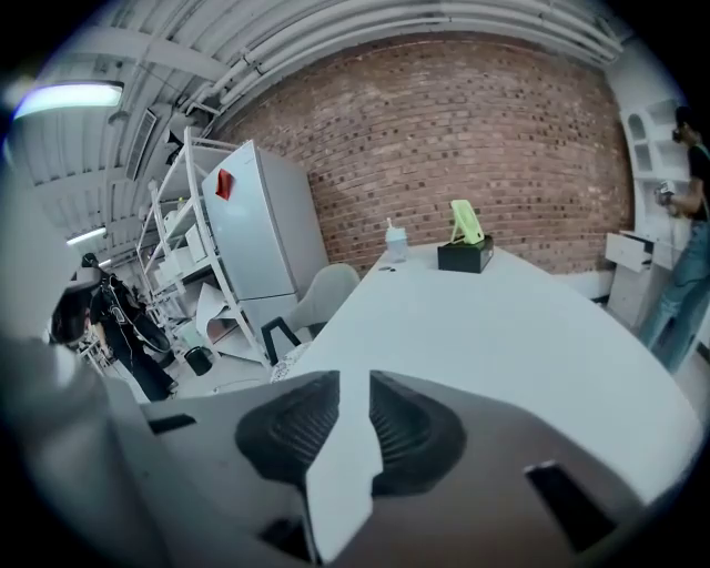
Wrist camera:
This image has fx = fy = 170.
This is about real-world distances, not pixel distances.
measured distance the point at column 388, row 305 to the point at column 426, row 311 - 94 mm
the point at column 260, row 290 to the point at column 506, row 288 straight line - 1123 mm
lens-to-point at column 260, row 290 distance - 932 mm
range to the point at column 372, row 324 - 347 mm
